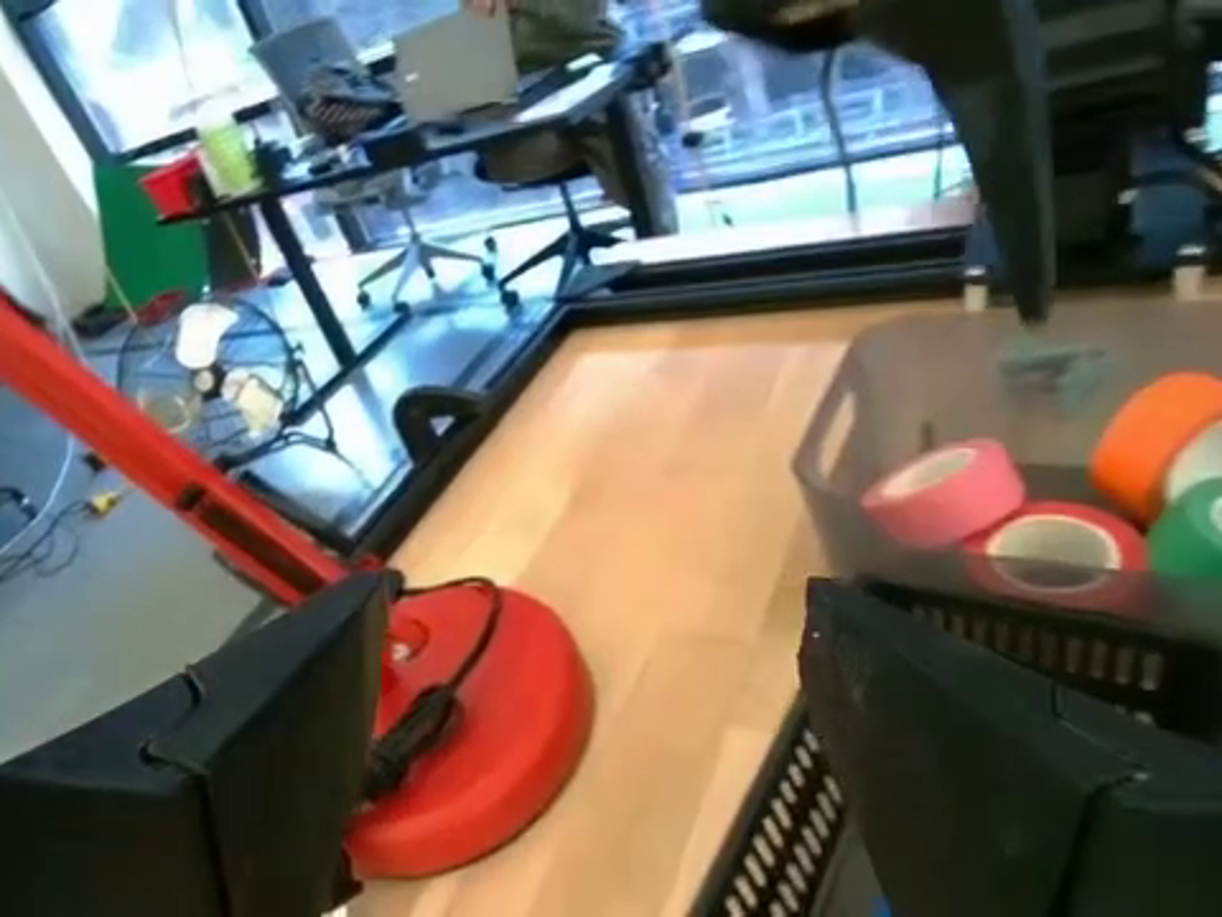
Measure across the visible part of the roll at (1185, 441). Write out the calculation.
Actual size ~ 4.0 cm
Endpoints: (1160, 381), (1201, 480)
Size in pixels = sqrt((1201 - 1160)**2 + (480 - 381)**2) = 107 px
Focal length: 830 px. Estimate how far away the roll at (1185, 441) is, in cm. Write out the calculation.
Distance from the camera = focal length * actual size / size in pixels = 830 * 4.0 / 107 = 31.0 cm
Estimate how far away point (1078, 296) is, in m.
0.50
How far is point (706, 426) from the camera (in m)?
0.53
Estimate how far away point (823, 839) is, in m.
0.27
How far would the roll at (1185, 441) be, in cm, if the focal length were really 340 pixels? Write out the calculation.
Distance from the camera = focal length * actual size / size in pixels = 340 * 4.0 / 107 = 12.7 cm
